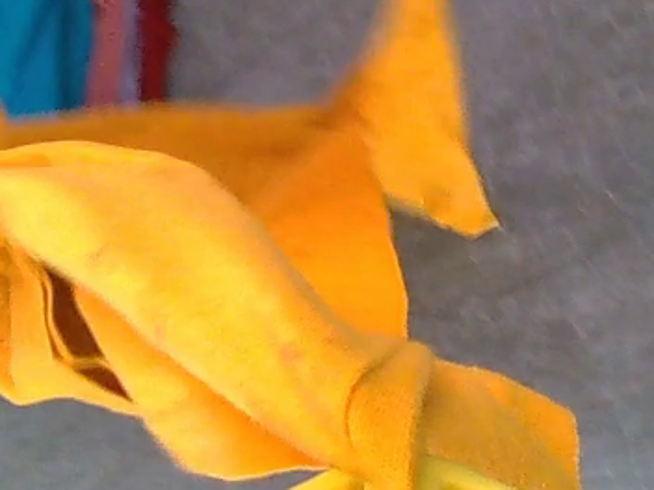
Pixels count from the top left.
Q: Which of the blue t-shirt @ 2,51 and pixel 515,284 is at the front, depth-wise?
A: Pixel 515,284 is in front.
